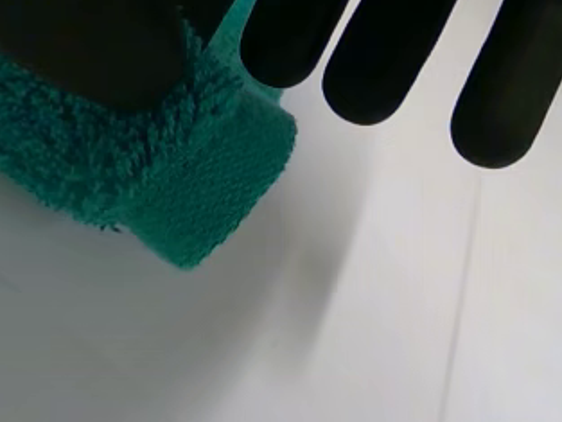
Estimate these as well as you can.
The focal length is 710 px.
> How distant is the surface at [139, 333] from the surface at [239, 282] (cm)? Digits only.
3.3
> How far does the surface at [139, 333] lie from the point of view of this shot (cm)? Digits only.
15.0
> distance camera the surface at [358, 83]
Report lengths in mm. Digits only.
130
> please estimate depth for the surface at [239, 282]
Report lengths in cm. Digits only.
17.5
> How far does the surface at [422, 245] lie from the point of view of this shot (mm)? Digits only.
241
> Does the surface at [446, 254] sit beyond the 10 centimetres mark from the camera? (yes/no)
Yes.
